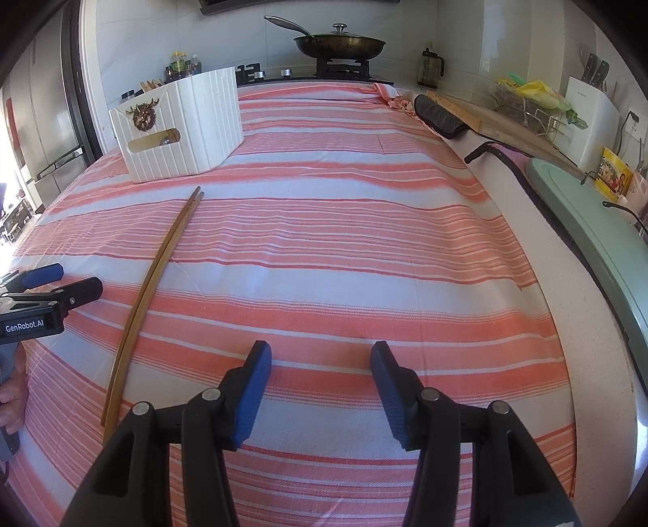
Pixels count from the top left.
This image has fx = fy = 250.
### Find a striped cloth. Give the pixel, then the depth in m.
<324, 243>, 0.171 m

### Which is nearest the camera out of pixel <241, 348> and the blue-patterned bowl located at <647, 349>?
Not in the image

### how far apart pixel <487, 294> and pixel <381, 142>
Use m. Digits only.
0.252

